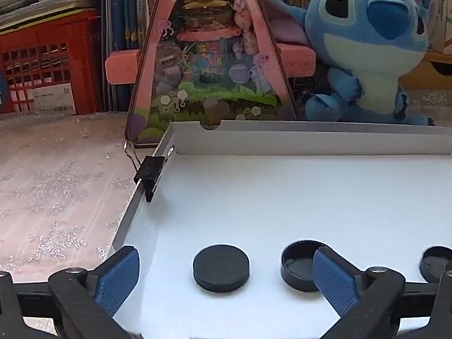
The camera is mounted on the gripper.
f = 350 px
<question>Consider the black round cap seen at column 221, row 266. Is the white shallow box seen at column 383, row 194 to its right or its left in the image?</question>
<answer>right</answer>
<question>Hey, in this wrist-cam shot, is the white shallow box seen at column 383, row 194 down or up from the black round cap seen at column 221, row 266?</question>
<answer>up</answer>
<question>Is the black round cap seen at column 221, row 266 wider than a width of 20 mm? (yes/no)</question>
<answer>yes</answer>
